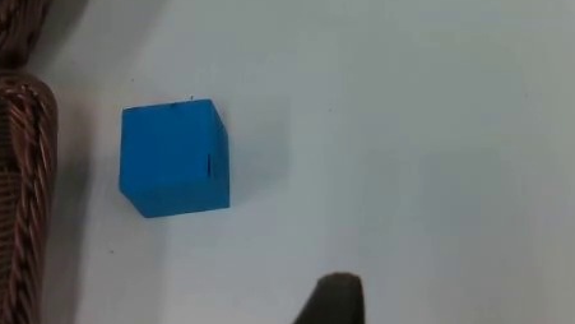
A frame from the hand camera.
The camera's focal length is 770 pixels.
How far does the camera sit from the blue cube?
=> 43.1 centimeters
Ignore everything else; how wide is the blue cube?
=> 6.7 centimeters
